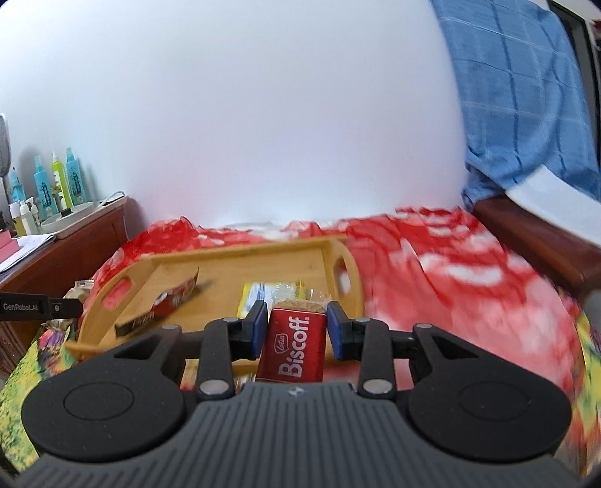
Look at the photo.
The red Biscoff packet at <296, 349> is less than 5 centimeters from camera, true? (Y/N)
N.
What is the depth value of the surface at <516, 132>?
About 50.0 centimeters.
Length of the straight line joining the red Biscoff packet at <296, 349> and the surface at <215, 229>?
About 61.2 centimeters.
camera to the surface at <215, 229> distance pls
About 68.8 centimeters.
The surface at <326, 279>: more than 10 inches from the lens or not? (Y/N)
Y.
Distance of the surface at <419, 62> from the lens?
About 54.0 centimeters.
